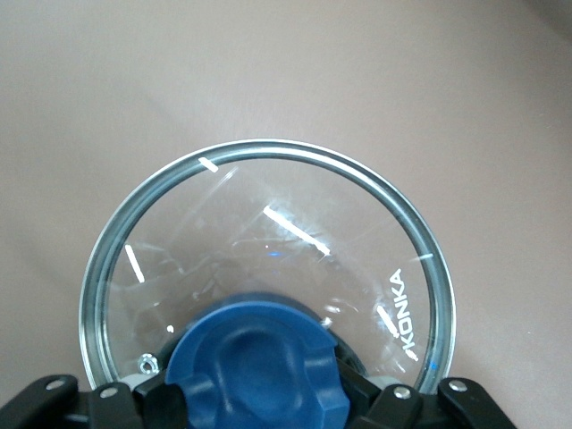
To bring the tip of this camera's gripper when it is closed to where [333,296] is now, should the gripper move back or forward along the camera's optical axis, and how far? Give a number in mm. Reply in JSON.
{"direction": "forward", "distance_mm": 88}

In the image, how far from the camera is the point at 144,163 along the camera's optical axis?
0.983 feet

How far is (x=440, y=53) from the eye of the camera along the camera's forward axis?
322 mm

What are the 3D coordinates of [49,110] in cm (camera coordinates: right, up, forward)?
(-20.3, 9.2, 29.2)

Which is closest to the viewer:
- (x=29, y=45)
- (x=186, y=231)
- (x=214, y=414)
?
(x=214, y=414)

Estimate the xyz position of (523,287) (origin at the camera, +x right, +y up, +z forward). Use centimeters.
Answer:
(22.7, -6.7, 33.2)

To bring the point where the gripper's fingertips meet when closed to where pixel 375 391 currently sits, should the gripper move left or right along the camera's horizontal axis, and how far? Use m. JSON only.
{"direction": "right", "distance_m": 0.038}

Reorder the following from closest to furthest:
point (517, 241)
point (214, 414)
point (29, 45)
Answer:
point (214, 414) < point (29, 45) < point (517, 241)

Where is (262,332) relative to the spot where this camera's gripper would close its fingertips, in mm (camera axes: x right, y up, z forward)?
(1, 23, -46)

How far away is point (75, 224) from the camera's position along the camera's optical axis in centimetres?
29.5

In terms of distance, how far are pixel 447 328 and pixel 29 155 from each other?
0.337 metres

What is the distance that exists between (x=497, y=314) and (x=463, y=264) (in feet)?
0.195

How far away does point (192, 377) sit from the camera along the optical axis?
11.7 cm

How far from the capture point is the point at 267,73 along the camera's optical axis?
308 mm

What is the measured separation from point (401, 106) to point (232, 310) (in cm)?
27.2

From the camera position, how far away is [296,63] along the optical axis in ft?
1.018

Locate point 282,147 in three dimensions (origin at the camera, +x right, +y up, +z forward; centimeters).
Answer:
(-0.3, 3.2, 15.6)

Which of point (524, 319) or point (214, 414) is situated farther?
point (524, 319)

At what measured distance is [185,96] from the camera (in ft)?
0.991

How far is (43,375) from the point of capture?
294 mm

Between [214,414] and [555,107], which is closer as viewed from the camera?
[214,414]

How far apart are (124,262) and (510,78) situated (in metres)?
0.373

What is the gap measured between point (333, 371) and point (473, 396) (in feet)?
0.135

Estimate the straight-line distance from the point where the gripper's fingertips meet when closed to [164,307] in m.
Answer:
0.068

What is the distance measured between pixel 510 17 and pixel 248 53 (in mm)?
253

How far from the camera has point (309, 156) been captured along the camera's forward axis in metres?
0.156
